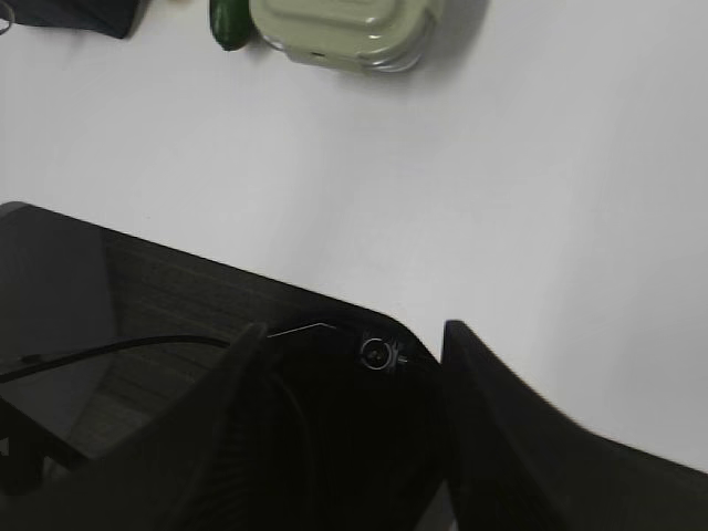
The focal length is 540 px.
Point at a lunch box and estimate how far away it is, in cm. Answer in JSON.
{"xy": [344, 27], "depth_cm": 27.0}
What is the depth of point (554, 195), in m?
0.287
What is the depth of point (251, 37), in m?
0.353
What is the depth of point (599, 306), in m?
0.277
